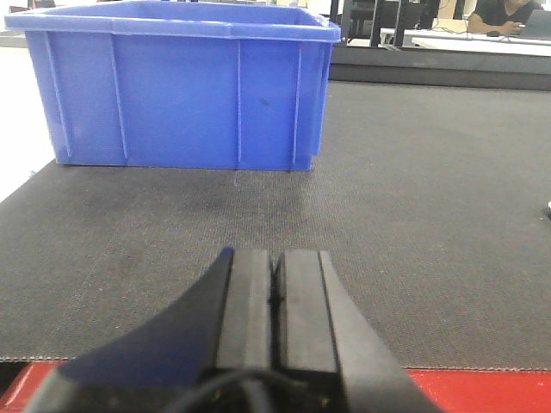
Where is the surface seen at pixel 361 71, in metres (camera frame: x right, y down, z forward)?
(0.238, -0.298, 1.084)

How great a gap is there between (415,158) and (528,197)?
14.5cm

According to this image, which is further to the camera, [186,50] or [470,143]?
[470,143]

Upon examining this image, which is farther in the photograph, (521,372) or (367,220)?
(367,220)

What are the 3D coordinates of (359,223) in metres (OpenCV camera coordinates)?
(0.088, 0.034, 0.410)

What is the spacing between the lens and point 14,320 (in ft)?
0.900

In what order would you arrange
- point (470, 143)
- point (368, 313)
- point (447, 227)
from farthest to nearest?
point (470, 143)
point (447, 227)
point (368, 313)

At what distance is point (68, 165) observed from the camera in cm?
50.4

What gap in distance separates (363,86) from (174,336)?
3.394 feet

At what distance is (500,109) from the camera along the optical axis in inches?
34.34

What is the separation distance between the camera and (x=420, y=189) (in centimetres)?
49.3

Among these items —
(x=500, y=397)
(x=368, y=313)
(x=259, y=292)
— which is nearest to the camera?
(x=259, y=292)

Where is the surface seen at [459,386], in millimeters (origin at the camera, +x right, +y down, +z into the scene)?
(109, 114, 244)

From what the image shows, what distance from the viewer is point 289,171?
51.4 cm

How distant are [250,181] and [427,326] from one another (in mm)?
255

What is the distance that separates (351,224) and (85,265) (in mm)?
236

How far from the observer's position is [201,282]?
99 mm

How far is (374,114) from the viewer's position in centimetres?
79.7

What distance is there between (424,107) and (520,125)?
174 mm

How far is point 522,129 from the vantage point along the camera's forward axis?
2.468ft

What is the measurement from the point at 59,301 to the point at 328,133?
476mm

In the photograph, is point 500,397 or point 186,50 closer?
point 500,397

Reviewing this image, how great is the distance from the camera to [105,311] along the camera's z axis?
0.285 metres
